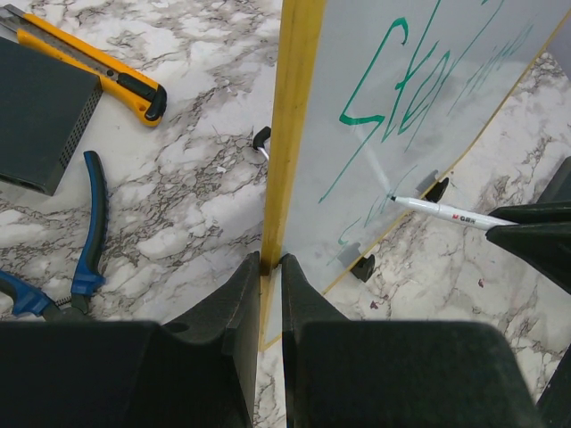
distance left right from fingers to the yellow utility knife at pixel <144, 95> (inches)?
4.5 in to the left.
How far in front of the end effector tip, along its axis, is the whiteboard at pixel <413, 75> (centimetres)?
3.2 cm more.
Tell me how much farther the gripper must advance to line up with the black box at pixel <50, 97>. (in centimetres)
Around 15.5 cm to go.
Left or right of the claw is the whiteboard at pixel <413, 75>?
Should be right.
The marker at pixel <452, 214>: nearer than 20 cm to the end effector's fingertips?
yes
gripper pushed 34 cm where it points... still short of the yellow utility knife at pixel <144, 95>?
no
